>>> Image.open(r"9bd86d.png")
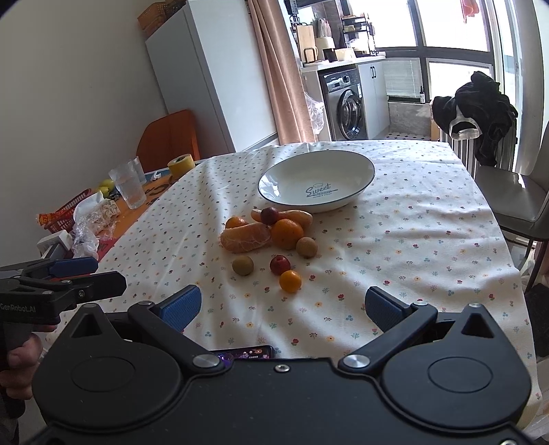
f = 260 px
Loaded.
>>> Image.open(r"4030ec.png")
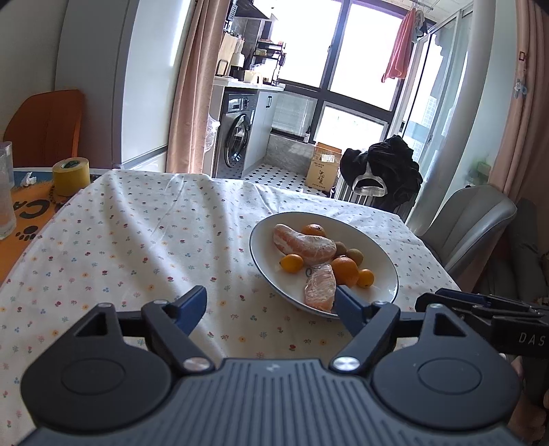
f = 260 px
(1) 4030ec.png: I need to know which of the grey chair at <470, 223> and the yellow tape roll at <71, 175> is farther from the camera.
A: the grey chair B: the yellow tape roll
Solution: A
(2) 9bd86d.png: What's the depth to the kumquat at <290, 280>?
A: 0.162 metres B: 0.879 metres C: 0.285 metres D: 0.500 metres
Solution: C
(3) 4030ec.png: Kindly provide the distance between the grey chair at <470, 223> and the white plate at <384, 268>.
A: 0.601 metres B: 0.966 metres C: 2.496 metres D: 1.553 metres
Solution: B
